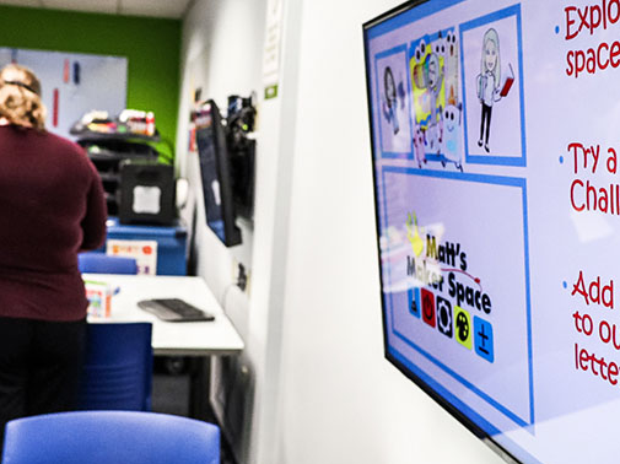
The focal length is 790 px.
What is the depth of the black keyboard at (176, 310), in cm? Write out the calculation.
Opposite edges: (137, 304), (214, 317)
Actual span ≈ 32.6 cm
Apparent span = √((214 - 137)² + (317 - 304)²) = 78 px
Distance from the camera = focal length × actual span / apparent span = 790 × 32.6 / 78 = 330.2 cm
